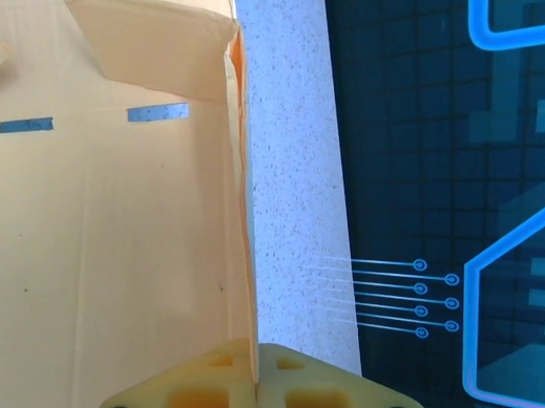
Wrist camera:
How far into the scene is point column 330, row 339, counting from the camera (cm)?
Approximately 50 cm.
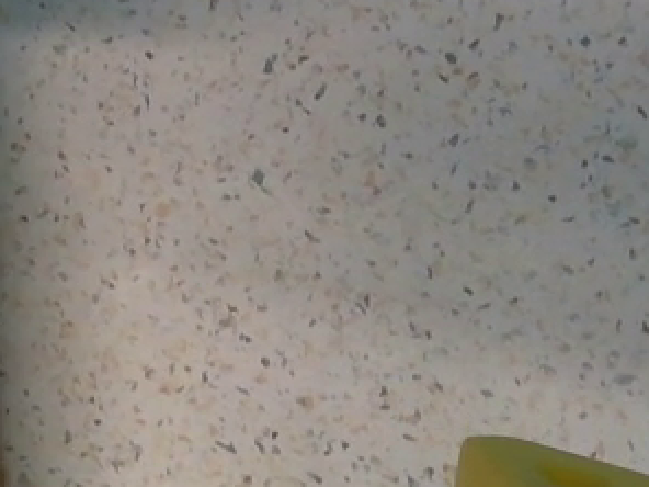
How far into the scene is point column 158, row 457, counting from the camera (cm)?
Approximately 22 cm.
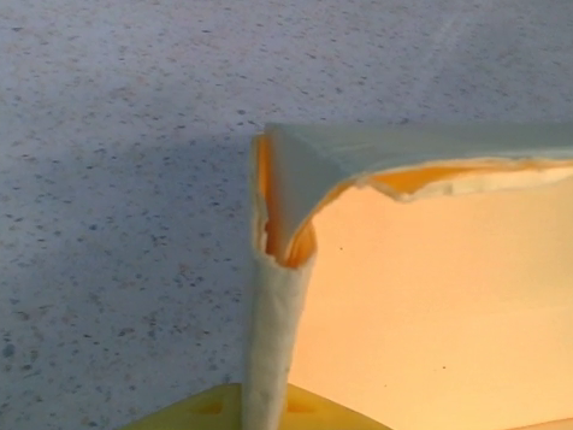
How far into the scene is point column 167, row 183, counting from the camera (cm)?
Approximately 23 cm.
